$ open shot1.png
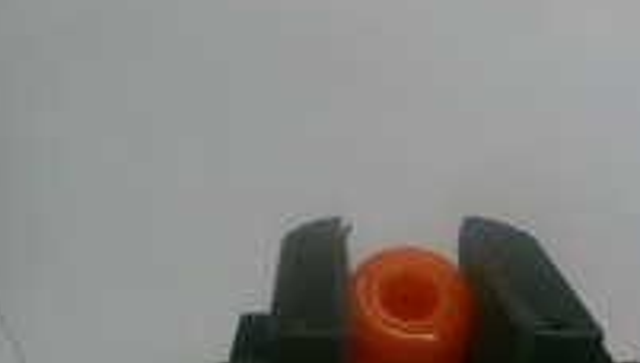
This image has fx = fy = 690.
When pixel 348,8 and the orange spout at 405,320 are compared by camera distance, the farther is pixel 348,8.
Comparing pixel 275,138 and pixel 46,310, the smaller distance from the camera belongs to pixel 46,310.
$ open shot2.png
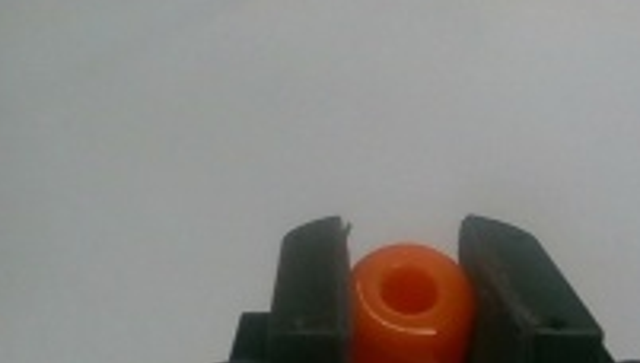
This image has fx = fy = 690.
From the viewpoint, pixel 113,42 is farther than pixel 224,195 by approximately ten centimetres.
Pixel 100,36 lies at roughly thirty-three centimetres from the camera.
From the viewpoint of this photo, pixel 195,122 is twenty-six centimetres away.
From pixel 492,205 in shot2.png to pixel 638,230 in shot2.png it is four centimetres.
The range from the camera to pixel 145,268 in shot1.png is nineteen centimetres.
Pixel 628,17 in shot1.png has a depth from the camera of twenty-six centimetres.
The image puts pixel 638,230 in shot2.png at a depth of nineteen centimetres.
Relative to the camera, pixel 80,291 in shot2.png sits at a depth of twenty centimetres.
